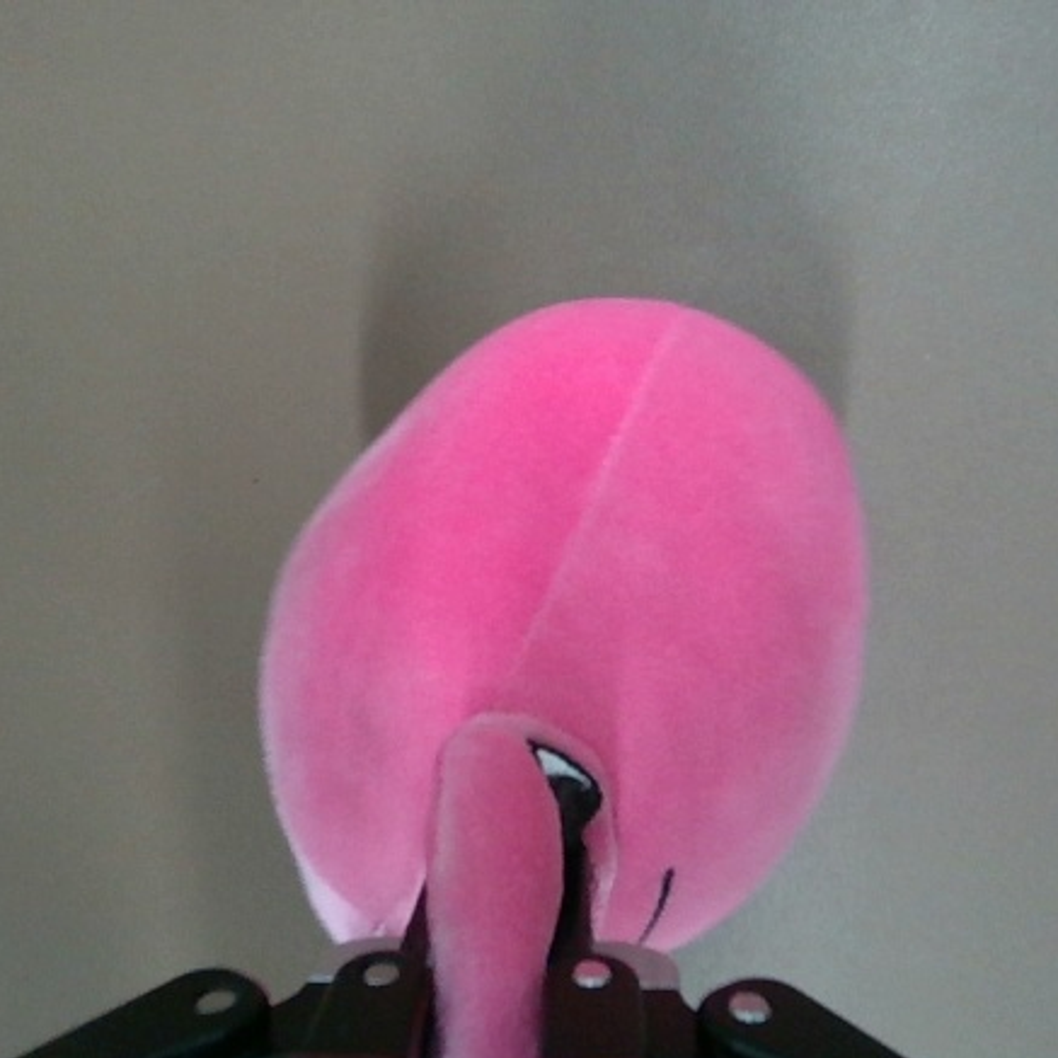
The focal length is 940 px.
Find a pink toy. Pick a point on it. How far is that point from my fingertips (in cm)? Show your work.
Where the fingertips would meet: at (510, 946), depth ≈ 16.4 cm
Pink toy: at (591, 558), depth ≈ 16.7 cm
Forward = object depth − fingertip depth = 16.7 − 16.4 = 0.3 cm
Right of the fingertips ≈ 1.4 cm
Down from the fingertips ≈ -6.8 cm
Distance = √(forward² + right² + down²) = √(0.3² + 1.4² + (-6.8)²) = 6.9 cm
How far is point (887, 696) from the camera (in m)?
0.305
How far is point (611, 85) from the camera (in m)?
0.259
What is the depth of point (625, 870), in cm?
16.6
